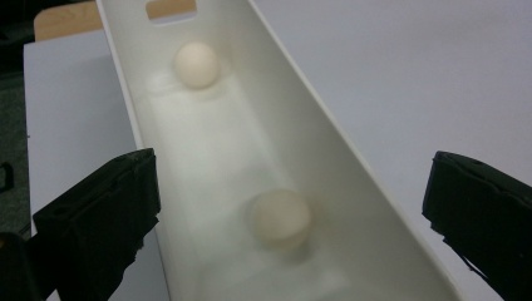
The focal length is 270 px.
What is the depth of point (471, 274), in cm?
19.5
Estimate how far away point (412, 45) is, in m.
0.323
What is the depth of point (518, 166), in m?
0.246
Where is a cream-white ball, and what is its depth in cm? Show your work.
Location: (196, 62)
Edges: (180, 48), (214, 82)
Size in pixels = √((214 − 180)² + (82 − 48)²) = 48 px
True size ≈ 4.3 cm
Distance from the camera = focal length × true size / size in pixels = 270 × 4.3 / 48 = 24.2 cm
